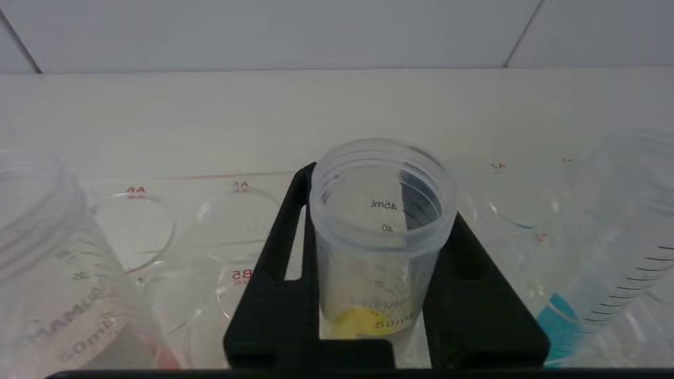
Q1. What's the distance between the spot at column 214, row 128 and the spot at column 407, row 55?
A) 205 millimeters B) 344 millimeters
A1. A

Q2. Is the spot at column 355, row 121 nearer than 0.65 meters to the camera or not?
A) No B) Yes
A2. B

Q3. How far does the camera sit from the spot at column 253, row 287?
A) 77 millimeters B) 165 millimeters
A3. A

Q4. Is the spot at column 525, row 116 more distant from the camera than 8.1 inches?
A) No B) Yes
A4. B

